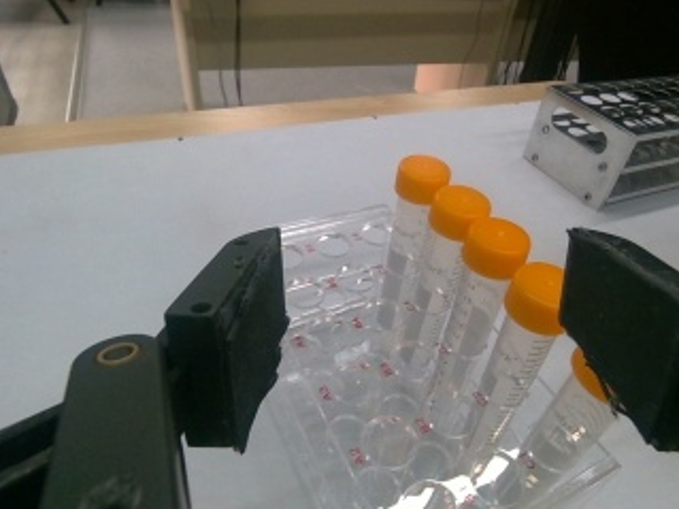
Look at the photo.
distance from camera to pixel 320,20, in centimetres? 153.8 cm
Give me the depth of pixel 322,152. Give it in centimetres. 43.3 cm
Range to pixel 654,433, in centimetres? 7.1 cm
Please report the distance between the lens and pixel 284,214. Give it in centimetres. 35.6 cm
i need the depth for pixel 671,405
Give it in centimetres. 6.9 cm
